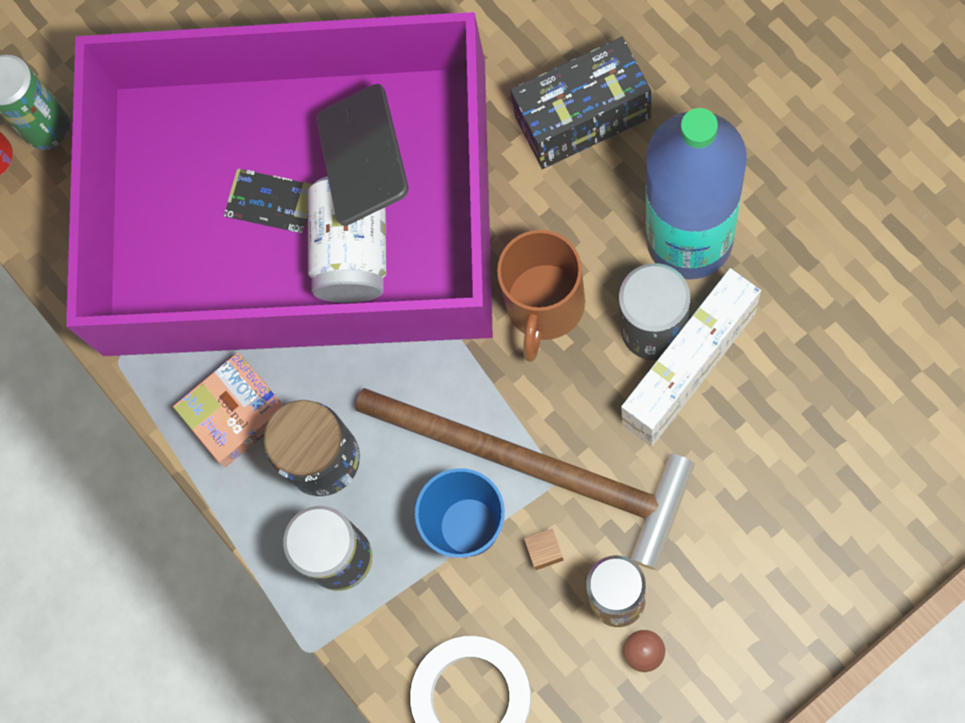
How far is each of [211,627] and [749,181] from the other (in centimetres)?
106.7

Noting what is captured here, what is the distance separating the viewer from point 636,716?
5.515ft

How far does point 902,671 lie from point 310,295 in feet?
3.385

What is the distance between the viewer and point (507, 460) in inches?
67.98

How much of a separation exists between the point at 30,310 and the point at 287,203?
882 mm

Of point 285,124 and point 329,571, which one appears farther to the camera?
point 285,124

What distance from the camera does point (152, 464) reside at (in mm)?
2508

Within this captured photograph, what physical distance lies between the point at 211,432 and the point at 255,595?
0.745 metres

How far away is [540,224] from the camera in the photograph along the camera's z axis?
1.806 m

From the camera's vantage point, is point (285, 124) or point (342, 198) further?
point (285, 124)

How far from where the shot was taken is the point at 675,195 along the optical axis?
155.2 cm

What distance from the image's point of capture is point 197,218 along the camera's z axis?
6.026 feet

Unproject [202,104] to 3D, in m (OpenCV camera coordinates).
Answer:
(-0.295, -0.271, 1.867)

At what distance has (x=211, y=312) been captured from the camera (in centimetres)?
168.7

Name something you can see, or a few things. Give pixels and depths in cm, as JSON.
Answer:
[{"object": "can", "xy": [30, 105], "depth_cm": 177.2}]

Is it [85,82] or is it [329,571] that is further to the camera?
[85,82]

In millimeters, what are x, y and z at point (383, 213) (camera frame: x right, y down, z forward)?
(-99, -148, 1771)

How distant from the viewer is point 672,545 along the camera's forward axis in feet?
5.631
